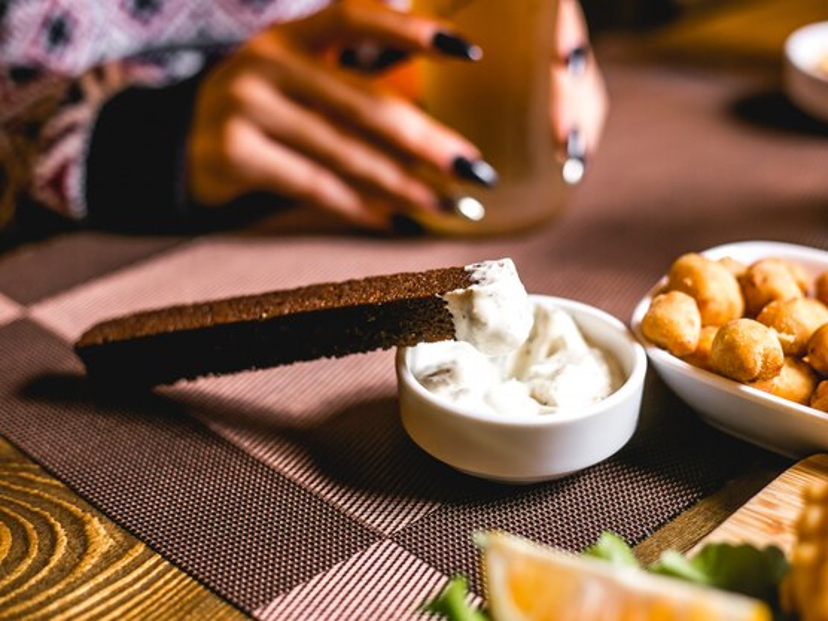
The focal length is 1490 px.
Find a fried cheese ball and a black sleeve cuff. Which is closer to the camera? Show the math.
Fried cheese ball: pixel (708, 288), depth: about 52.1 cm
Black sleeve cuff: pixel (142, 160), depth: about 68.2 cm
Depths: 52.1 < 68.2
Answer: fried cheese ball
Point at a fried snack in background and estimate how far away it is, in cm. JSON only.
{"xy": [795, 322], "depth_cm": 50.8}
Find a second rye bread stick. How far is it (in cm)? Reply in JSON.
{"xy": [311, 326], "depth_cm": 49.6}
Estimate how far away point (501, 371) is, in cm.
50.9
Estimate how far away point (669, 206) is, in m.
0.699
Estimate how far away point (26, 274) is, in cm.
63.6
